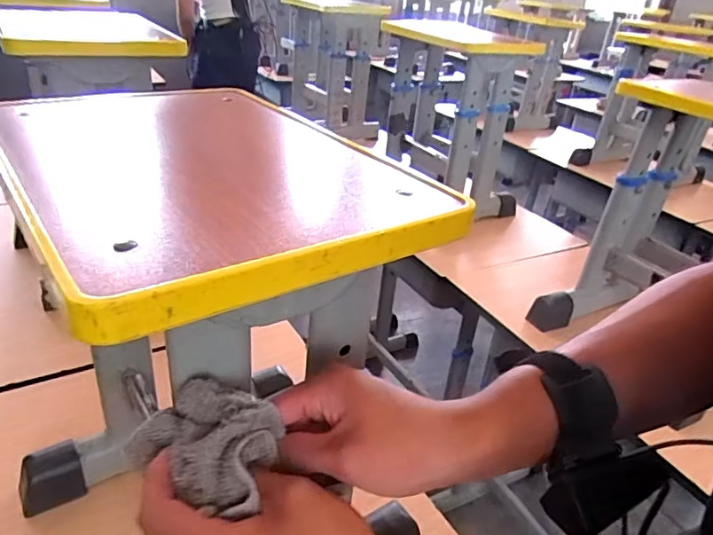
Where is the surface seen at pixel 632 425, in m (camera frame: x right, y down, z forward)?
(0.171, 0.098, 0.332)

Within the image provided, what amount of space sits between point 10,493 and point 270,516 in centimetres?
49.0

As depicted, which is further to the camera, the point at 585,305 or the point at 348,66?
the point at 348,66

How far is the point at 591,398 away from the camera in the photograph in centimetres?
30.3

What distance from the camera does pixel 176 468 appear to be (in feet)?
0.886

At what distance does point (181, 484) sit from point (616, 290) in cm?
93.8

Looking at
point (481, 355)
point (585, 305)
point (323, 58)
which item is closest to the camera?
point (585, 305)

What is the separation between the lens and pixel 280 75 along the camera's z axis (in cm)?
249.7

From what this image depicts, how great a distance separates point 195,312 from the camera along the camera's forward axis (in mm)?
234

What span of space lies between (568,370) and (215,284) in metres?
0.207

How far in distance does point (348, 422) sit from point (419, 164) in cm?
113.1

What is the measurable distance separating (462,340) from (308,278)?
106.2 centimetres

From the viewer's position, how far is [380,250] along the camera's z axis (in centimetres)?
29.0

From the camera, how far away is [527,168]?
1.927 meters

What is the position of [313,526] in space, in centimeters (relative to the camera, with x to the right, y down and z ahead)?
(-2.1, 12.7, 25.9)

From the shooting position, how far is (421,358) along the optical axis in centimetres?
177.5

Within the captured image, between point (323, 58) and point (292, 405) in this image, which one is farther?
point (323, 58)

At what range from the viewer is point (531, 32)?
203.1 cm

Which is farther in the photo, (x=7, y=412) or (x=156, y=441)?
(x=7, y=412)

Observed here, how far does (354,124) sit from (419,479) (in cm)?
158.1

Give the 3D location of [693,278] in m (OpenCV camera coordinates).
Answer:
(0.212, 0.007, 0.338)

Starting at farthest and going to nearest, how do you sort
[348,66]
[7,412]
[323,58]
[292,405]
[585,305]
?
[323,58], [348,66], [585,305], [7,412], [292,405]

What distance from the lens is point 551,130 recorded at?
204.8cm
